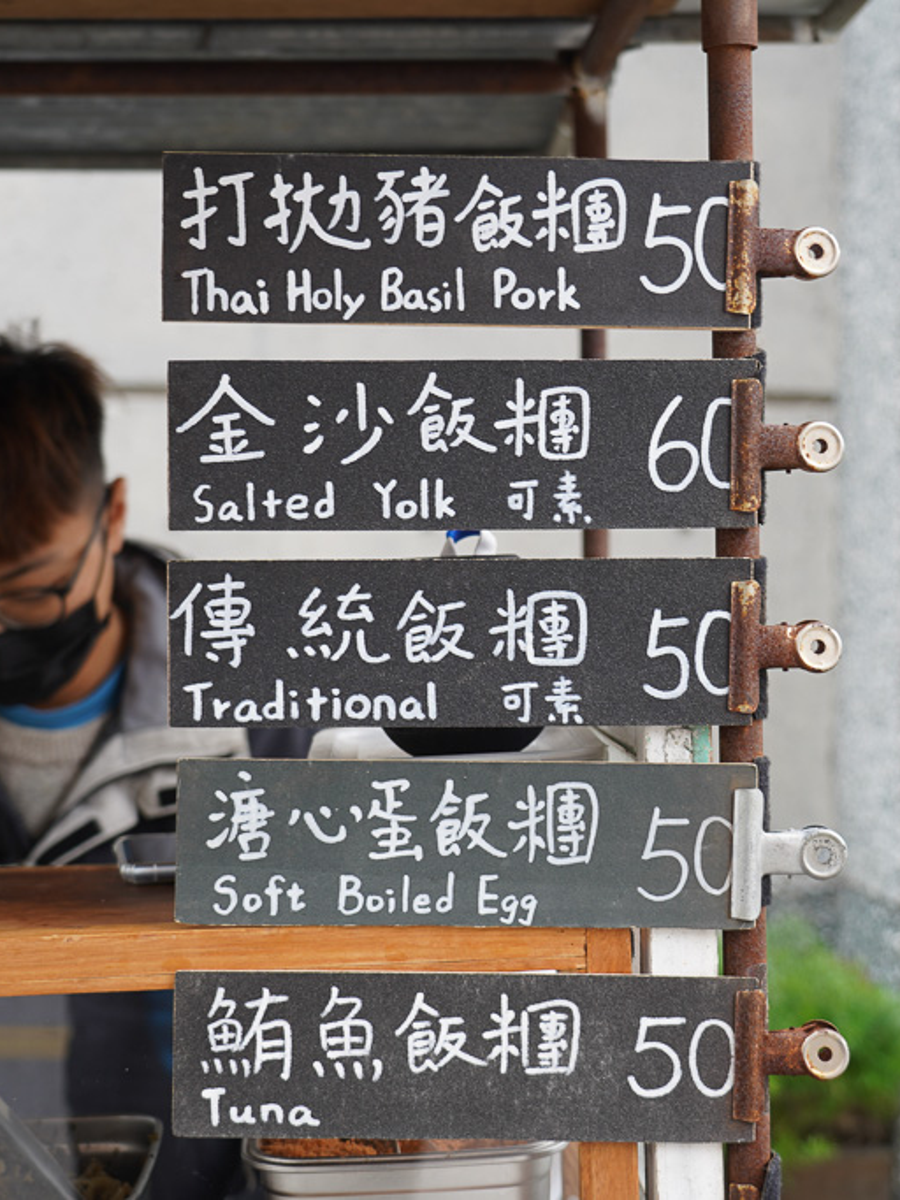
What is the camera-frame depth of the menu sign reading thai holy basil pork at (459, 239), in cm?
235.2
